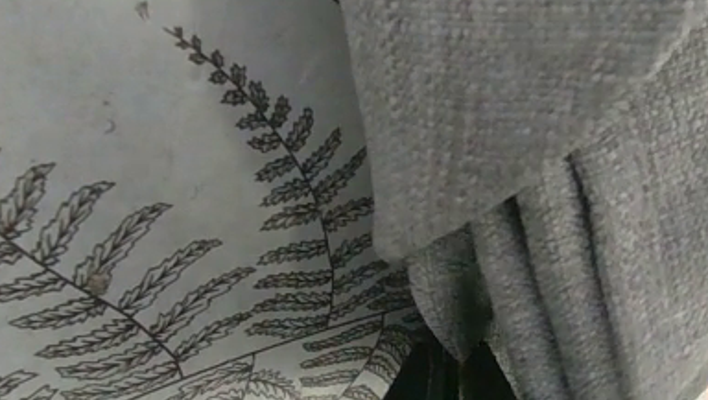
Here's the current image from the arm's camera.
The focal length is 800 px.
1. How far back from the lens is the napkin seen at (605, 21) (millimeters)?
I'd estimate 89 mm.
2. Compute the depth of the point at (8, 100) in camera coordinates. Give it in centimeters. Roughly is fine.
The camera is 8 cm from the point at (8, 100).
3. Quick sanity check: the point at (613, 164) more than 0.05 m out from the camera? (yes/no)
Yes.
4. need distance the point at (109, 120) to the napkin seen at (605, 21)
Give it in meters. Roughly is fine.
About 0.06 m, straight-line.
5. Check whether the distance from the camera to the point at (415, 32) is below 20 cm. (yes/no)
Yes.
